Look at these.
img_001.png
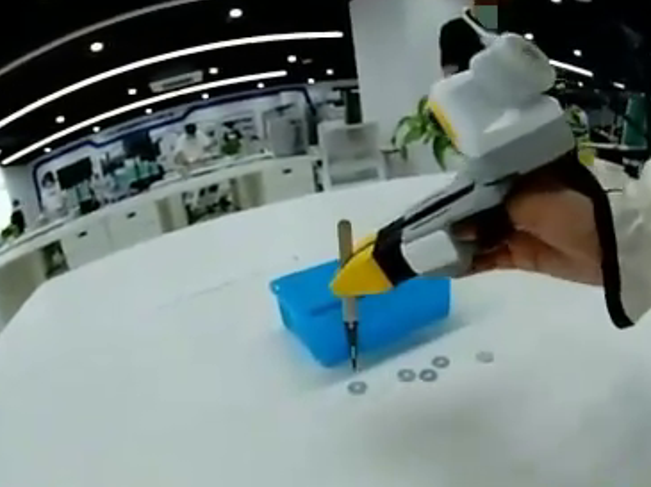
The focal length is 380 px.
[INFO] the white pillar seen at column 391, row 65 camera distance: 132 in
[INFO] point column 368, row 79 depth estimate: 146 in
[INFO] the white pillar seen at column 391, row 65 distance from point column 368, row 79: 15 in
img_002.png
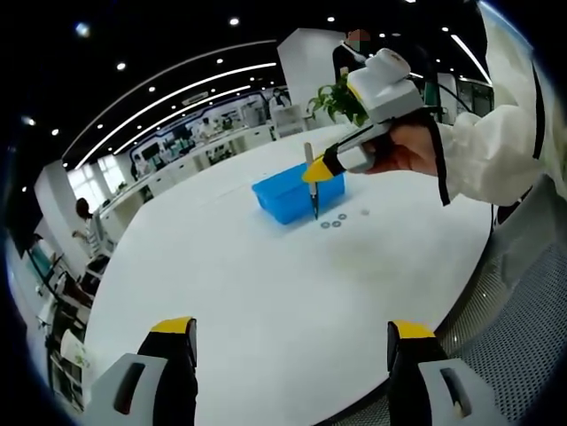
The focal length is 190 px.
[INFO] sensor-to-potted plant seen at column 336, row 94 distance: 23 in
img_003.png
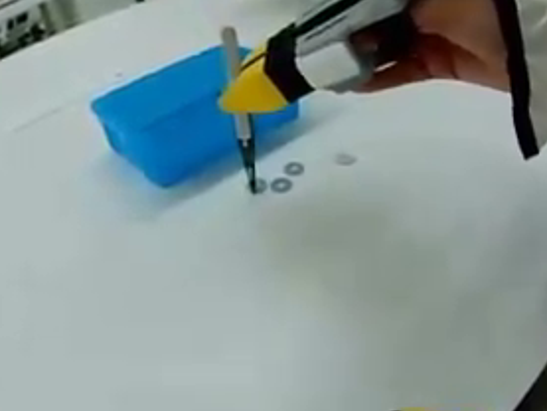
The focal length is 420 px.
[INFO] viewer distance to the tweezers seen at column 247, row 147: 11 in
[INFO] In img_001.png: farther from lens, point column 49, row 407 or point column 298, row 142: Point column 298, row 142
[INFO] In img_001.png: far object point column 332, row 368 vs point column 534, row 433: Point column 332, row 368
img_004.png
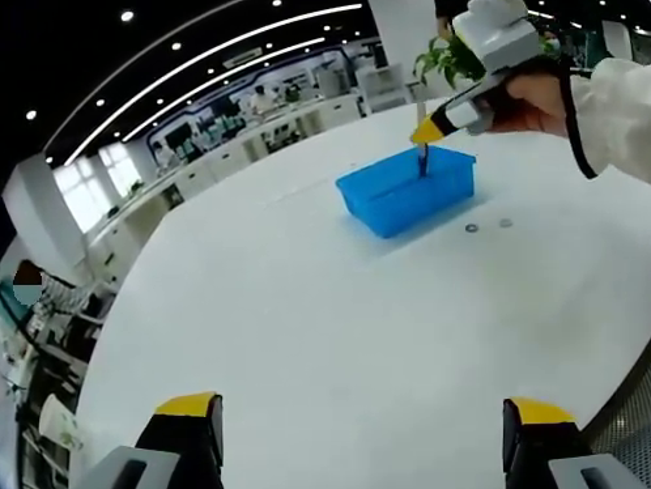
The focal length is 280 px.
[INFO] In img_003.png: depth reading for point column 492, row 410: 7 in
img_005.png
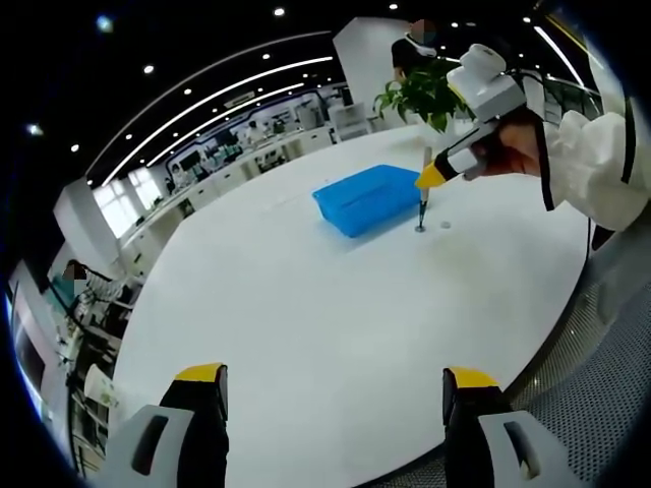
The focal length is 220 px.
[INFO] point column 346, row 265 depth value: 11 in
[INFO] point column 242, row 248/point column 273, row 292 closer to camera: Point column 273, row 292
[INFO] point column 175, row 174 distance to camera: 155 in
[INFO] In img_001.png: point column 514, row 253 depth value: 9 in
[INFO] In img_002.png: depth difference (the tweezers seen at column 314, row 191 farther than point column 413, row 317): 4 in
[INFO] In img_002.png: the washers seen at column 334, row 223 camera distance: 12 in
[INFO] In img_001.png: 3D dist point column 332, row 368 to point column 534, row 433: 7 in
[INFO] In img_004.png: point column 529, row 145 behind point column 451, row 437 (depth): 11 in
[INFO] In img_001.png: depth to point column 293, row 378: 13 in
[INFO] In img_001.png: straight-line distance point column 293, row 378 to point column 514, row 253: 8 in
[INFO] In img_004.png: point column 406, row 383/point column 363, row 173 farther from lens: Point column 363, row 173
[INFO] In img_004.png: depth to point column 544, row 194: 11 in
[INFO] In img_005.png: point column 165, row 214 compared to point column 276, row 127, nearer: Point column 165, row 214
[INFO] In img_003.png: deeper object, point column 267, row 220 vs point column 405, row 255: Point column 267, row 220
